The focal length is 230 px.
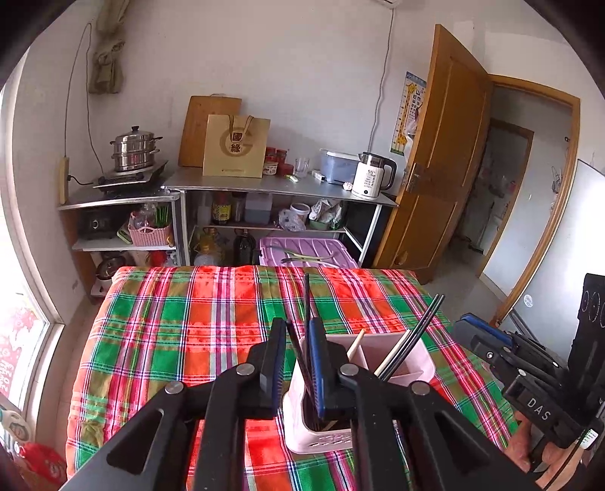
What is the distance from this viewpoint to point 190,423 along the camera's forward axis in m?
0.059

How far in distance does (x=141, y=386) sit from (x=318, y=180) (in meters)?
1.299

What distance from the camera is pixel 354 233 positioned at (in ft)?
4.856

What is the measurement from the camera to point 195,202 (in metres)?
1.183

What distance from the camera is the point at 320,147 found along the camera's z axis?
4.432 ft

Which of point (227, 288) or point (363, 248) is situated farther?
point (363, 248)

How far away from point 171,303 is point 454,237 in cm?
357.0

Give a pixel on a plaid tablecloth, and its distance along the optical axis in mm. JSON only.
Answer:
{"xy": [170, 321], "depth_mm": 353}

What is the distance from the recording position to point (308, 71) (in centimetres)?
104.3

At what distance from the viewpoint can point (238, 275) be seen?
486 millimetres

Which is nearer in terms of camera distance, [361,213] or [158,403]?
[158,403]

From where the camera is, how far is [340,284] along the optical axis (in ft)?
1.714

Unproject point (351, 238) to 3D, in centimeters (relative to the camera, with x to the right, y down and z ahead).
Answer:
(33.5, -16.6, 149.1)

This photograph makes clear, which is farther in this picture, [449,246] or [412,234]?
[449,246]

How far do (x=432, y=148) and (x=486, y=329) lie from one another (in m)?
1.326

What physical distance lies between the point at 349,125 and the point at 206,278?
1.366m

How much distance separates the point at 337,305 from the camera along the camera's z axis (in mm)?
472

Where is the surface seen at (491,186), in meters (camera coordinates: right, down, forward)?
(3.000, -1.218, 2.550)
